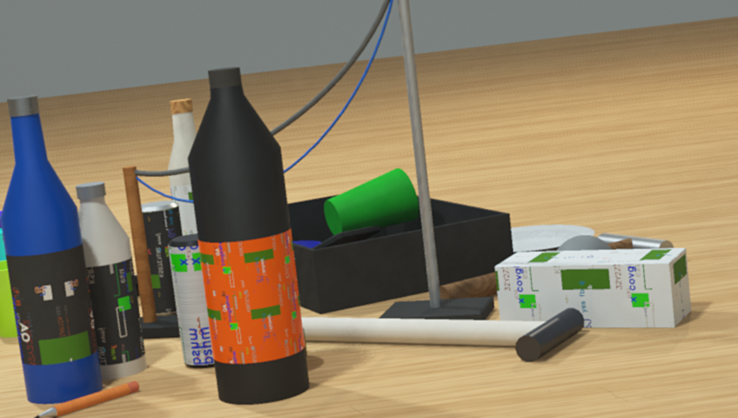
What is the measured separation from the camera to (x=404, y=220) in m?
2.119

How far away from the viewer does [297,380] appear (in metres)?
1.518

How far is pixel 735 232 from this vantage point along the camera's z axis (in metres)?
2.060

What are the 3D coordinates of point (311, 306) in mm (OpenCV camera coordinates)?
(-66, 114, 1878)

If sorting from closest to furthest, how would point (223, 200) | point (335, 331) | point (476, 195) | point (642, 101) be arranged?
point (223, 200)
point (335, 331)
point (476, 195)
point (642, 101)

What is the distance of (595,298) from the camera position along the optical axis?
1.641 m

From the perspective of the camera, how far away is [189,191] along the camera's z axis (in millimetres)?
2240

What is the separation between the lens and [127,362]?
5.465 feet

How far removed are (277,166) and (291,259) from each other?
9.0cm

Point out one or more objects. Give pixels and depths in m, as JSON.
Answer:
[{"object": "bottle", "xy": [246, 250], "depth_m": 1.481}, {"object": "pen", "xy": [90, 400], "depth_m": 1.560}]

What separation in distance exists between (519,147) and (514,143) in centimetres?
7.8

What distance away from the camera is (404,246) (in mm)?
1894

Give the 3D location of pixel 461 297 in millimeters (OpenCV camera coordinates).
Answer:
(104, 100, 1814)

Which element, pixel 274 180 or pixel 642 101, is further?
pixel 642 101

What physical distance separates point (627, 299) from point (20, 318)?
60.6 cm

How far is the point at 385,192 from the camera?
82.46 inches

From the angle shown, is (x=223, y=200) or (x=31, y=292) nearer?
(x=223, y=200)

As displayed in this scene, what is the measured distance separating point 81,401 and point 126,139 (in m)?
2.704
